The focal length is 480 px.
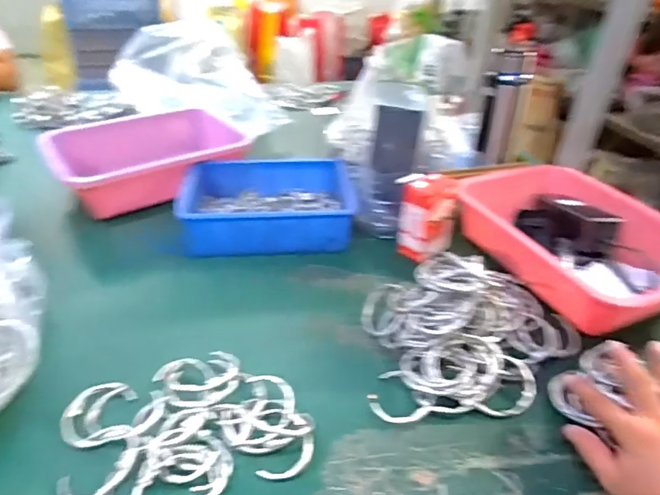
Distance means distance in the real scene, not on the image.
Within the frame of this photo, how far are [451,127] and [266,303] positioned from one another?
1.824ft

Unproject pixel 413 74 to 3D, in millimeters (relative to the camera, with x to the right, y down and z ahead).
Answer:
(411, -858, 2366)

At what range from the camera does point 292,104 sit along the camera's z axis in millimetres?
1194

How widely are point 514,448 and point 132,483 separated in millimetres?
330

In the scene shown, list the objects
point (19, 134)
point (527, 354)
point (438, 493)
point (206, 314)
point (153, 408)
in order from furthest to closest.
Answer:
point (19, 134)
point (206, 314)
point (527, 354)
point (153, 408)
point (438, 493)

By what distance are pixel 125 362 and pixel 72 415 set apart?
80 millimetres

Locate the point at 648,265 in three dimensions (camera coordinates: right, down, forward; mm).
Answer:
(388, 22, 586)

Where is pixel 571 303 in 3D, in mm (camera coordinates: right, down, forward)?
(281, 65, 558)

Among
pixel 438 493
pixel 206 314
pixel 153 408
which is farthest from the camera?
pixel 206 314

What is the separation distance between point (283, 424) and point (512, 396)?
0.749 feet

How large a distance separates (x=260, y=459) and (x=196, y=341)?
0.182 meters

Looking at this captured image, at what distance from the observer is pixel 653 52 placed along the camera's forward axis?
1.716 meters

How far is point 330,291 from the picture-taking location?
1.993ft

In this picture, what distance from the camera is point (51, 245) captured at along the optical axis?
65.7 cm

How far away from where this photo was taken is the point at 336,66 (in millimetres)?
2717

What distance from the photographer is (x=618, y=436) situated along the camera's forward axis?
39.8cm

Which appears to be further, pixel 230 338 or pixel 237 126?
pixel 237 126

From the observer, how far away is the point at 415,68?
92.88 inches

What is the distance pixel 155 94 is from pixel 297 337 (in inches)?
30.75

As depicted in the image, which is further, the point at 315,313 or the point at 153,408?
the point at 315,313

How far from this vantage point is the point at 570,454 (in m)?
0.429

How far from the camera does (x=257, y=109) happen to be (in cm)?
102.8

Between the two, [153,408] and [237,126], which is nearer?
[153,408]
